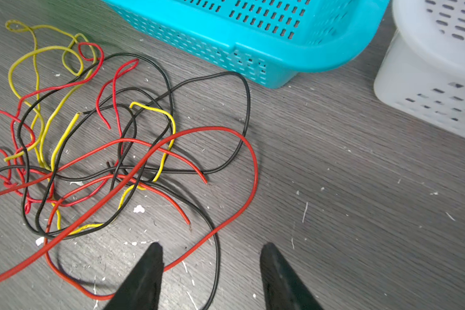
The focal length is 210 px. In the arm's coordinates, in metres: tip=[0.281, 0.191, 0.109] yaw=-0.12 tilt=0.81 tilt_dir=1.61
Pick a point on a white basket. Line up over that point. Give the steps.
White basket: pixel (425, 85)
Going straight down, the gripper lands at: (235, 232)
Gap right in the picture ≈ 0.129 m
Gap up in the picture ≈ 0.087 m
Picture right, in the arm's axes = (cos(yaw), sin(yaw)) = (cos(-0.12), sin(-0.12)) = (0.993, -0.120)
Picture up, in the arm's axes = (-sin(yaw), cos(yaw)) = (0.120, 0.993)
Move = gap right × picture right + gap up × picture up = 0.129 × (0.993, -0.120) + 0.087 × (0.120, 0.993) = (0.139, 0.071) m
New position = tip + move = (0.281, 0.191) + (0.139, 0.071) = (0.420, 0.262) m
Length of the move = √(0.139² + 0.071²) = 0.156 m
Lined up before moving (within 0.02 m)? 0.156 ≥ 0.02, so no
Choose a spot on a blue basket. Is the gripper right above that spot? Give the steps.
Blue basket: pixel (275, 9)
Going straight down, the gripper lands at: (235, 232)
Gap right in the picture ≈ 0.051 m
Gap up in the picture ≈ 0.210 m
Picture right, in the arm's axes = (cos(yaw), sin(yaw)) = (cos(-0.12), sin(-0.12)) = (0.993, -0.120)
Picture up, in the arm's axes = (-sin(yaw), cos(yaw)) = (0.120, 0.993)
Move = gap right × picture right + gap up × picture up = 0.051 × (0.993, -0.120) + 0.210 × (0.120, 0.993) = (0.076, 0.202) m
New position = tip + move = (0.281, 0.191) + (0.076, 0.202) = (0.357, 0.393) m
Length of the move = √(0.076² + 0.202²) = 0.216 m
Lined up (within 0.02 m)? 0.216 ≥ 0.02, so no
